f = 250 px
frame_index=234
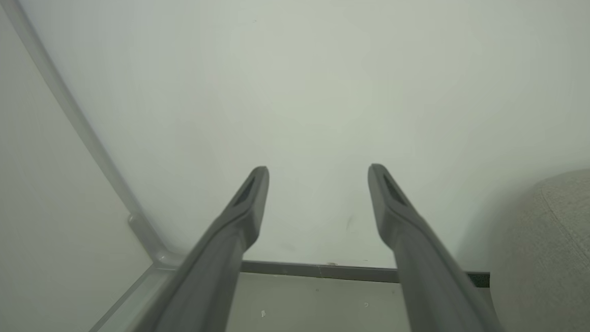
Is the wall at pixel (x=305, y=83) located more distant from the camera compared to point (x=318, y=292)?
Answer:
No.
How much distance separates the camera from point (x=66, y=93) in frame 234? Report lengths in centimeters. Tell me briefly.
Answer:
Approximately 58.6cm.
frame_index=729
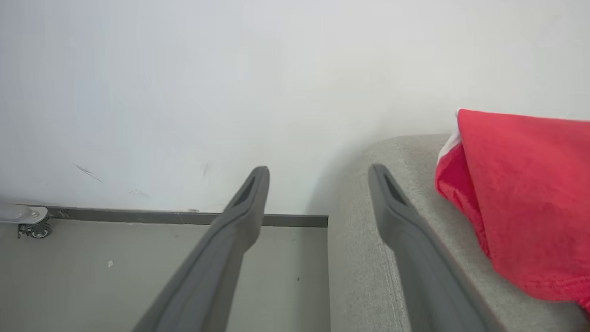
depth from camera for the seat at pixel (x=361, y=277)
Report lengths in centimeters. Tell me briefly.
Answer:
The seat at pixel (x=361, y=277) sits about 24.4cm away.
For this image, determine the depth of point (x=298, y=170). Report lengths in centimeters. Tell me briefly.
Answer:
I'd say 49.4cm.
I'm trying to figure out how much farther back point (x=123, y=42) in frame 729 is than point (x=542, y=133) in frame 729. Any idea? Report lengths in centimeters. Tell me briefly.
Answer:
About 18.3cm further away.
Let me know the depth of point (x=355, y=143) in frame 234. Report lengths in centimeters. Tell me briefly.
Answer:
The depth is 44.4cm.
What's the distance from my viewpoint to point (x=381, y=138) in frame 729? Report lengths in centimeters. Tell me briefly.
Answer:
Roughly 42.3cm.
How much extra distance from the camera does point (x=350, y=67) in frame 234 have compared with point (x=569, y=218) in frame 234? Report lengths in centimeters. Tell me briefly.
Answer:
Something like 13.1cm.
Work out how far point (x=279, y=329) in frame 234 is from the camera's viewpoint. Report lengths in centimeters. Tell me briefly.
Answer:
57.7cm.
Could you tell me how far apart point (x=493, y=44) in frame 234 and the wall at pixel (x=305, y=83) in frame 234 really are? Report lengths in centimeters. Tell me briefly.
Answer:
Roughly 26.5cm in a straight line.
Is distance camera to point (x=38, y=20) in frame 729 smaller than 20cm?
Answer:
No.
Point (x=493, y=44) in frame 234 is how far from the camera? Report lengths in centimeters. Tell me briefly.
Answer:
31.0cm or so.
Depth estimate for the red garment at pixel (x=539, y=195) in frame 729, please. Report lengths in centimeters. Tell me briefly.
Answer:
The camera is 14.4cm from the red garment at pixel (x=539, y=195) in frame 729.
